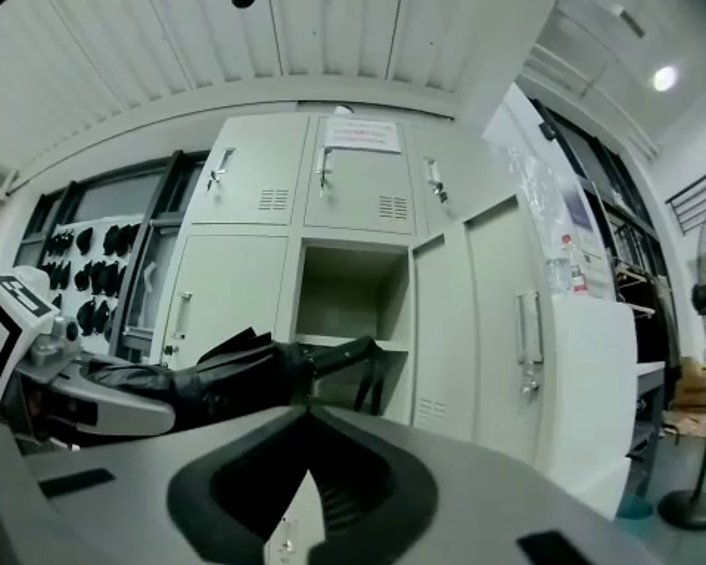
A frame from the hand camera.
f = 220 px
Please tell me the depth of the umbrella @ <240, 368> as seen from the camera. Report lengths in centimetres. Estimated at 16.5 centimetres.
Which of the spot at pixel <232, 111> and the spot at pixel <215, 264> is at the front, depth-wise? The nearer one is the spot at pixel <215, 264>.
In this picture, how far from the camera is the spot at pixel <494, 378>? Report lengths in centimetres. 28.3 centimetres from the camera.
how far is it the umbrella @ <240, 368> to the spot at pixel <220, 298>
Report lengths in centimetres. Roughly 31.8 centimetres in a straight line.
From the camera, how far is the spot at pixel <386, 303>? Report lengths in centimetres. I'd estimate 73.9 centimetres.
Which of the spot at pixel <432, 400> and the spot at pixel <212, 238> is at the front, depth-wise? The spot at pixel <432, 400> is nearer.
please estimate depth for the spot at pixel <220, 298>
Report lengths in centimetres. It's roughly 41.9 centimetres from the lens.
